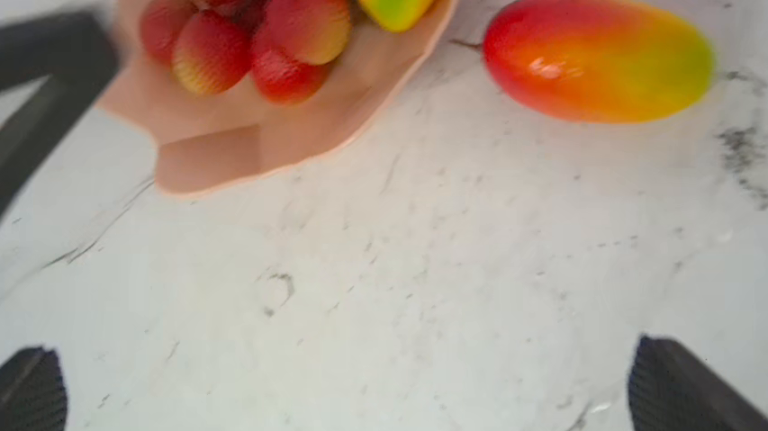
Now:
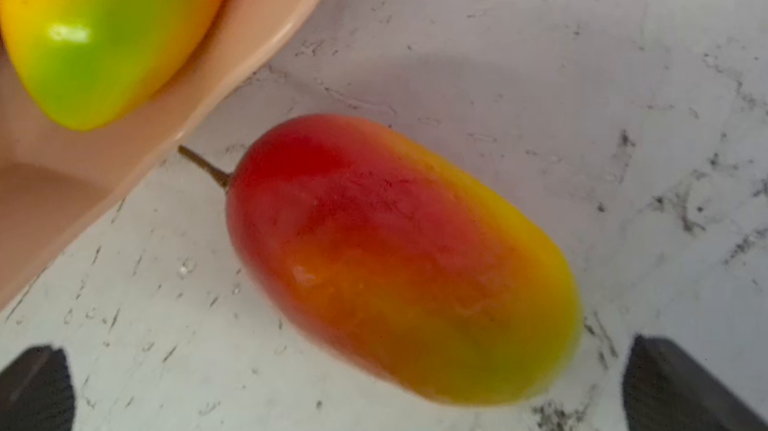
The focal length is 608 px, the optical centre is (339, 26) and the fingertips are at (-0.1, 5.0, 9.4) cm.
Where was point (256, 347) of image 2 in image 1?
[528, 158]
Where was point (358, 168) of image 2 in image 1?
[544, 6]
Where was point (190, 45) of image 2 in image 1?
out of view
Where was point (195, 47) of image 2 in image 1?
out of view
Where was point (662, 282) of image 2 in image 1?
out of view
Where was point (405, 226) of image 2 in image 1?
[575, 21]
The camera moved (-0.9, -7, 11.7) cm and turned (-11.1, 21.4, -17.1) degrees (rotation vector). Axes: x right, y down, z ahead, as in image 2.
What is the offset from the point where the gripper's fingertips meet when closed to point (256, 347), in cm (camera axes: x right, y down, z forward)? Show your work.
Same point in image 1: (528, 158)
Lens distortion: small
With the camera's turn undone = (528, 158) rotated by (11.1, -21.4, 17.1) degrees = (269, 50)
Parallax in y = 50 - 347 = -297 px
Pixels from centre = 50 - 26 = 24 px
Depth = (focal length × move down - pixels from centre × move ahead) / parallax = (608 × (-7) - 24 × 11.7) / (-297) = (-4256 - 280.8) / (-297) = -4536.8 / (-297) = 15.3 cm
Right of the camera ≈ -2.1 cm
Down from the camera ≈ 7.6 cm
Offset = (right, down, depth) - fingertips = (-2.1, 7.6, 15.3) - (-0.1, 5.0, 9.4) = (-2.0, 2.6, 5.9) cm
Between the fingers? no
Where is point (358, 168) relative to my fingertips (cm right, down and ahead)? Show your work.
Same point in image 1: (544, 6)
Lens distortion: small
With the camera's turn undone = (544, 6) rotated by (11.1, -21.4, 17.1) degrees = (328, -83)
Parallax in y = -83 - 168 = -251 px
Pixels from centre = -83 - 26 = -109 px
Depth = (focal length × move down - pixels from centre × move ahead) / parallax = (608 × (-7) - (-109) × 11.7) / (-251) = (-4256 - (-1275.3)) / (-251) = -2980.7 / (-251) = 11.9 cm
Right of the camera ≈ 0.4 cm
Down from the camera ≈ 2.6 cm
Offset = (right, down, depth) - fingertips = (0.4, 2.6, 11.9) - (-0.1, 5.0, 9.4) = (0.5, -2.4, 2.5) cm
Between the fingers? no
